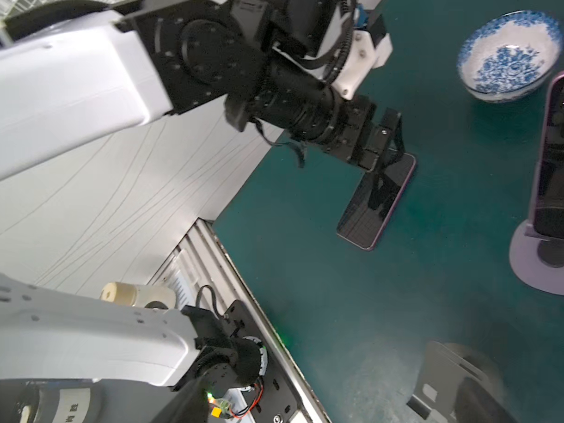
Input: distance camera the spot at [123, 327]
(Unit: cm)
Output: 31.1 cm.
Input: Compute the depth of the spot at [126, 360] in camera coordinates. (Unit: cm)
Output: 31.0 cm.
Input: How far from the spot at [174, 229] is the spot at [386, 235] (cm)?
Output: 45.5 cm.
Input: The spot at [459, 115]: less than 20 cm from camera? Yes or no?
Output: No.
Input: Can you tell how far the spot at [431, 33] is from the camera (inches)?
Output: 19.9 in.
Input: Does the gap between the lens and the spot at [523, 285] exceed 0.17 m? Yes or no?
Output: Yes.
